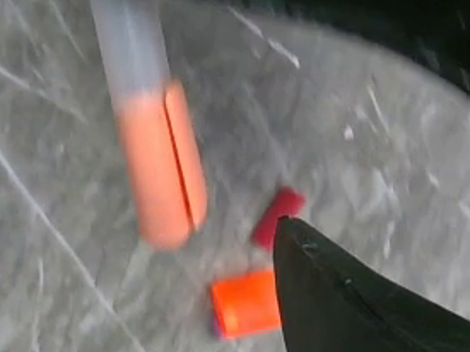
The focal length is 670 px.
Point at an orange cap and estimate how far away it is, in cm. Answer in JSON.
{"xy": [246, 305], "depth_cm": 31.1}
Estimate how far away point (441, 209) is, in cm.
34.2
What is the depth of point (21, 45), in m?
0.277
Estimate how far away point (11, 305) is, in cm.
29.9
